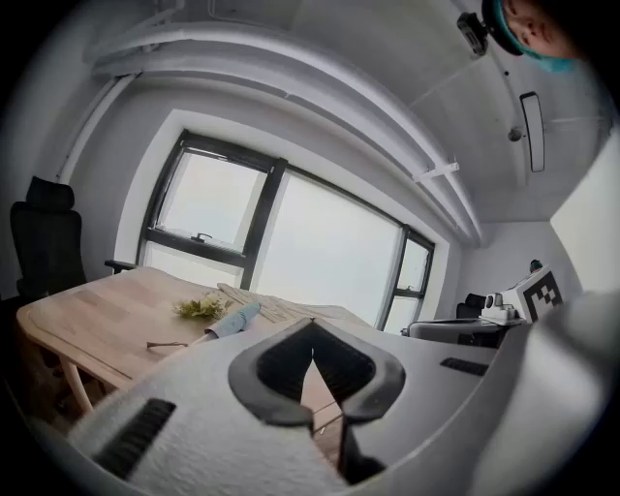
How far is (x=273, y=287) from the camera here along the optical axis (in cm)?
123.1

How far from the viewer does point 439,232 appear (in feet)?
5.394

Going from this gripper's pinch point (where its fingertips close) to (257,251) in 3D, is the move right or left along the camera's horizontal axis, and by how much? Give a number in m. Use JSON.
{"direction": "left", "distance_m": 0.410}

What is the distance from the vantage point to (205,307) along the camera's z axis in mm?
441

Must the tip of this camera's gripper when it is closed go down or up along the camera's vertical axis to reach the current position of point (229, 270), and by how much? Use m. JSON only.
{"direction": "down", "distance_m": 0.140}

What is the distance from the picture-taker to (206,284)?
101.6 cm

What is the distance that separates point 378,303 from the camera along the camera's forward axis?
1.702m

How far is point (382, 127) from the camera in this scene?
776mm

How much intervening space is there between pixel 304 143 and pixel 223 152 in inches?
26.30

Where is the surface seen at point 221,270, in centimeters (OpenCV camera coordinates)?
(-70.8, 19.2, 105.6)

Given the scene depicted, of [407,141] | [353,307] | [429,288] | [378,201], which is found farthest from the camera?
[429,288]

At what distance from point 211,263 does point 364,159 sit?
60.55 inches

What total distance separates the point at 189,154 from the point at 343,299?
2015 millimetres

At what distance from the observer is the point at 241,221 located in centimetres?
112.1

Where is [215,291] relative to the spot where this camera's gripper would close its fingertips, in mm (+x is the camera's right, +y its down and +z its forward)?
(-529, 192, 597)

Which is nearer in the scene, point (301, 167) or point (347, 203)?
point (301, 167)

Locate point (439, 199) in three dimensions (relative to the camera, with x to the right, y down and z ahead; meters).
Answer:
(1.407, -0.520, 1.247)

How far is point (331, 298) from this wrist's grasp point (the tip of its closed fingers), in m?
1.437

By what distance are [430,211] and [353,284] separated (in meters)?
1.381

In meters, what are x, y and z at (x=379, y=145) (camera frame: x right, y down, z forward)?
(0.541, -0.792, 0.950)

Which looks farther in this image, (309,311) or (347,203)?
(347,203)

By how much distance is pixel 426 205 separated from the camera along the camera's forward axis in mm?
1503

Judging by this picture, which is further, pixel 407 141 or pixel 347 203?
pixel 347 203

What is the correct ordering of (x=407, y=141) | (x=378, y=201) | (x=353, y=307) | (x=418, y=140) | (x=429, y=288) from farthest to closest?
(x=429, y=288)
(x=353, y=307)
(x=378, y=201)
(x=407, y=141)
(x=418, y=140)

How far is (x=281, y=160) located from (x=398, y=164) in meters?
1.014

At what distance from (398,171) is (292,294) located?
1523 mm

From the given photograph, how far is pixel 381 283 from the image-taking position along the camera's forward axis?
170.4 centimetres
